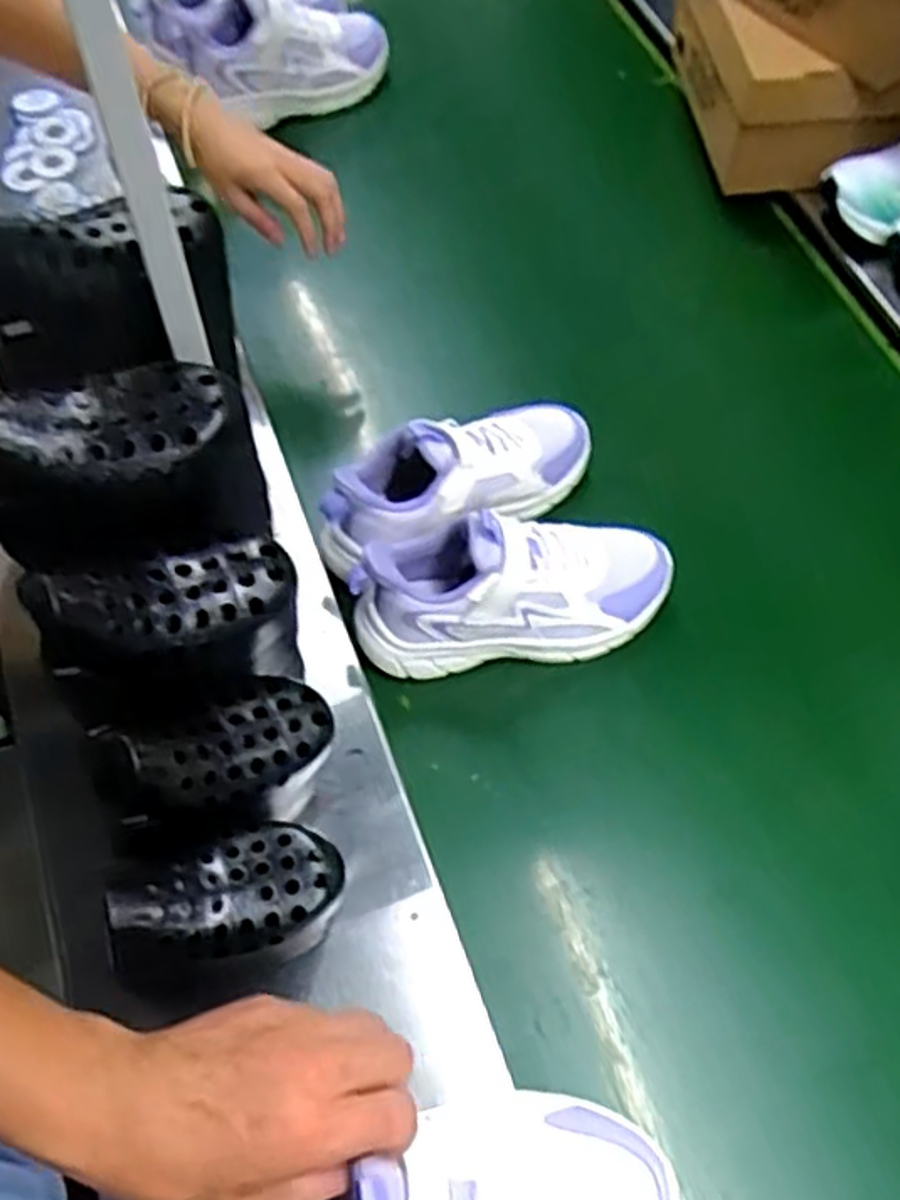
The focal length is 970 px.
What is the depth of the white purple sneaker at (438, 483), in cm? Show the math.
Edges: (320, 522), (590, 433)
Actual size across the line of sight ≈ 21.8 cm
Size in the image = sqrt((590 - 320)^2 + (522 - 433)^2) = 284 px
Depth = focal length * actual size / size in the image = 970 * 21.8 / 284 = 74.5 cm
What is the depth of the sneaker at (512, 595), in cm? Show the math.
Edges: (352, 608), (674, 571)
Actual size across the line of sight ≈ 23.4 cm
Size in the image = sqrt((674 - 352)^2 + (608 - 571)^2) = 324 px
Depth = focal length * actual size / size in the image = 970 * 23.4 / 324 = 70.1 cm
